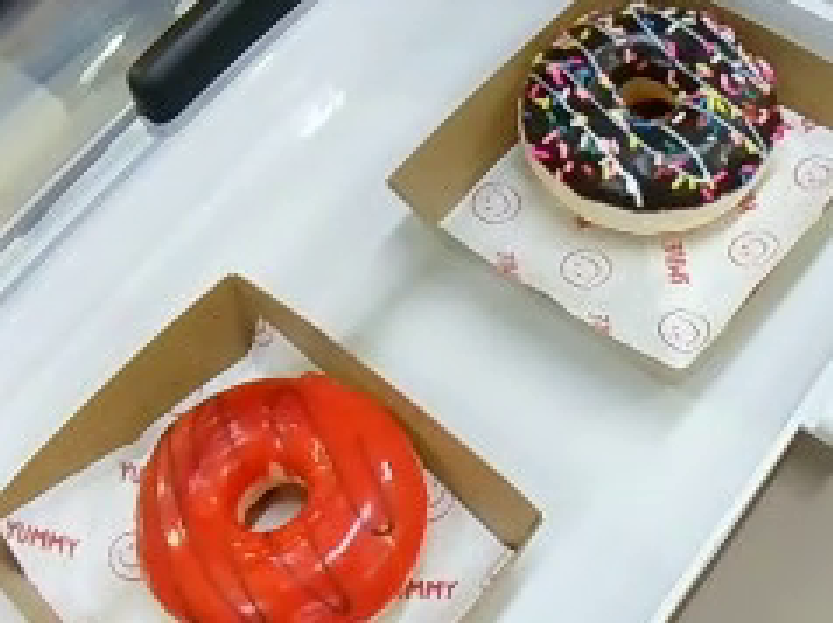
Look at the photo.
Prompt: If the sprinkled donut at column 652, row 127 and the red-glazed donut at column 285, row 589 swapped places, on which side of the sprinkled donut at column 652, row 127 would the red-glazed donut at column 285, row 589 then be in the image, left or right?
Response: right

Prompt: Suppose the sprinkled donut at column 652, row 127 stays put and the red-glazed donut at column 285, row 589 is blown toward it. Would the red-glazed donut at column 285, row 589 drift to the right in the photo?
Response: yes

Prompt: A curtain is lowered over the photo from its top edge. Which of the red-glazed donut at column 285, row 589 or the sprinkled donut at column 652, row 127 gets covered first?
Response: the sprinkled donut

